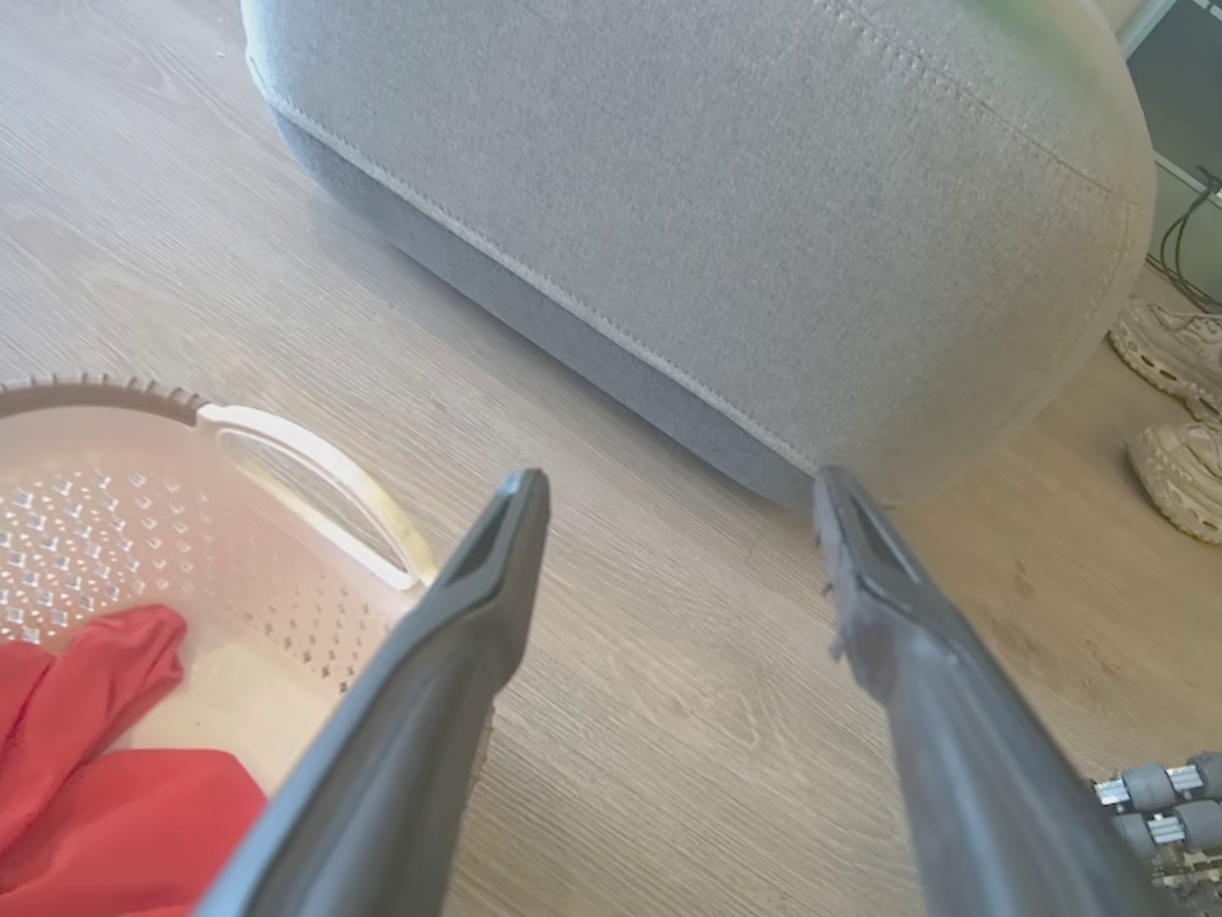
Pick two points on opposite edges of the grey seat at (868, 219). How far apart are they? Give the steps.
True size ≈ 48.9 cm
Edge pixels: (372, 219), (1150, 219)
Size in pixels = 1150 - 372 = 778 px
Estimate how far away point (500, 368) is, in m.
0.54
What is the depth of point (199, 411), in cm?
25.5
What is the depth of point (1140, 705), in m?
0.60
